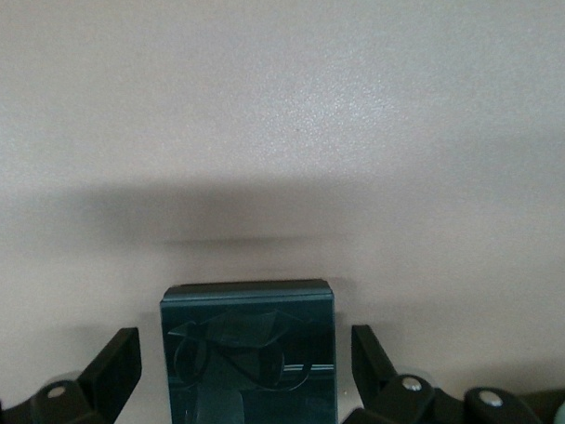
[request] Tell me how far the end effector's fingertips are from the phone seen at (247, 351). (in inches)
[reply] 1.0 in
